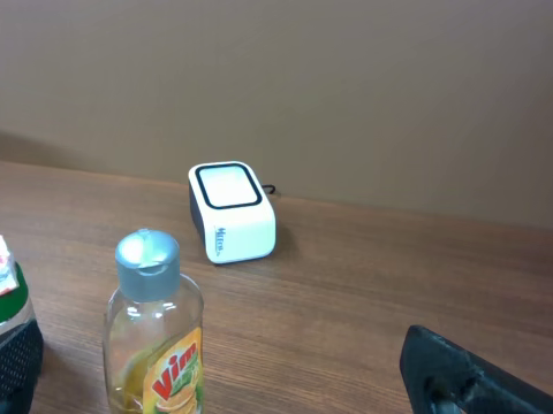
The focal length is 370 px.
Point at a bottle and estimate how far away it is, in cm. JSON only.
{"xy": [152, 335], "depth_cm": 18.5}
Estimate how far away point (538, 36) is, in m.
0.45
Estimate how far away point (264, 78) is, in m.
0.56
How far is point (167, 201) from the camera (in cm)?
61.3
